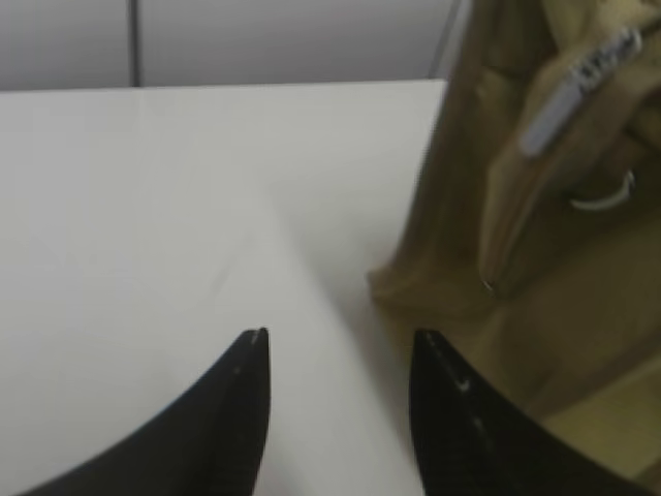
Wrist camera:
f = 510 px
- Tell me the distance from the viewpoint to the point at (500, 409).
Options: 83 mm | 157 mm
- 83 mm
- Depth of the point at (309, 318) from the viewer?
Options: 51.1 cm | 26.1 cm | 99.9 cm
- 26.1 cm
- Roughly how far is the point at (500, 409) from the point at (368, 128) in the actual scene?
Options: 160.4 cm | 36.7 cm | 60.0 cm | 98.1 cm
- 36.7 cm
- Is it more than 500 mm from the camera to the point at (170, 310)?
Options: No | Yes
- No
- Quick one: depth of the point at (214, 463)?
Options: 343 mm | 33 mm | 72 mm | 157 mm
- 72 mm
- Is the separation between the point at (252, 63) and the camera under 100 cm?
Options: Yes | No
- Yes
